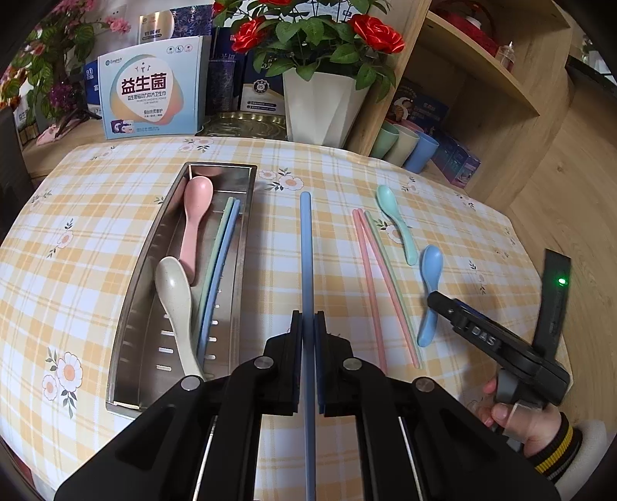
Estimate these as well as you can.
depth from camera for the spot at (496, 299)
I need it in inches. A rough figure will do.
around 12 in

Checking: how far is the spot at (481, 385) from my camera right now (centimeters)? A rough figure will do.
around 20 cm

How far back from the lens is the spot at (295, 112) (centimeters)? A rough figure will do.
around 39 cm

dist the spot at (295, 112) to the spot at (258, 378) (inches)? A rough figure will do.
around 18 in

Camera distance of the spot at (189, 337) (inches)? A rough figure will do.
around 6 in

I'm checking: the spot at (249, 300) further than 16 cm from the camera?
yes

